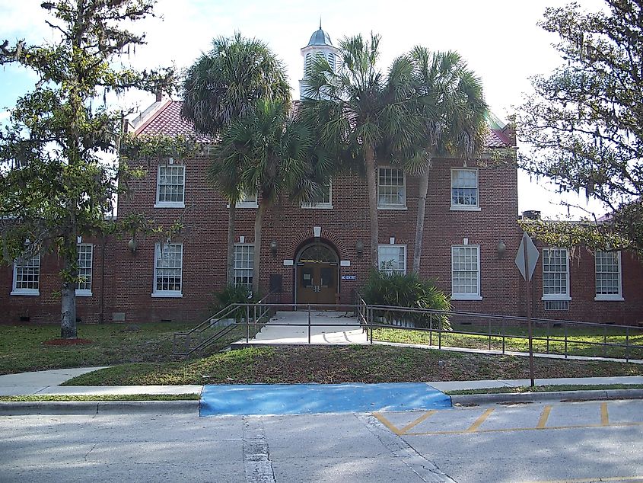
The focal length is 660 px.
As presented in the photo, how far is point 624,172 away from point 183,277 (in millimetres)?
16049

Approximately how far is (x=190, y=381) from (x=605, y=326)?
10499 millimetres

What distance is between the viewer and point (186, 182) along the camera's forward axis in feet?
84.6

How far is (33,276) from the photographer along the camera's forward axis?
86.0 ft

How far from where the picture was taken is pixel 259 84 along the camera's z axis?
22266mm

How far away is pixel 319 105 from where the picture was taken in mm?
22281

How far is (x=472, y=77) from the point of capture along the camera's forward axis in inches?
890

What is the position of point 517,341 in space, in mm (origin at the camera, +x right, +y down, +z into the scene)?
(5566, 2837, 18625)

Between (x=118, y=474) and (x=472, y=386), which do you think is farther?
(x=472, y=386)

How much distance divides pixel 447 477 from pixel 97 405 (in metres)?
6.23

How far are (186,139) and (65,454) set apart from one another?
14.7 meters

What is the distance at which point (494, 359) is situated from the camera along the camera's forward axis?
1470cm

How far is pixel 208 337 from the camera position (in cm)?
1681

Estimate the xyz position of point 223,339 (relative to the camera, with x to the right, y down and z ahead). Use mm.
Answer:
(-2463, 2453, 16484)

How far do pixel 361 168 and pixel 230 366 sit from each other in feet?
39.3

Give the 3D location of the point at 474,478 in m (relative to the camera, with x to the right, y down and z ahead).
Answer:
(1.53, 2.37, 6.58)

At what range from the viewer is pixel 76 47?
17422mm

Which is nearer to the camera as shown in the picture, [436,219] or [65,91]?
[65,91]

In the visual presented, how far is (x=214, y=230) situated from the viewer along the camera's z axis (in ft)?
84.1

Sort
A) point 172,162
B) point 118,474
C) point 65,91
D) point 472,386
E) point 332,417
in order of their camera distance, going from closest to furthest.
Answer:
point 118,474, point 332,417, point 472,386, point 65,91, point 172,162

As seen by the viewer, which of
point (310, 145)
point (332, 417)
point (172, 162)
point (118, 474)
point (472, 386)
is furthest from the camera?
point (172, 162)

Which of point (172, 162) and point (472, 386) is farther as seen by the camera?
point (172, 162)

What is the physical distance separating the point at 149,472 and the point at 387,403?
5.38m
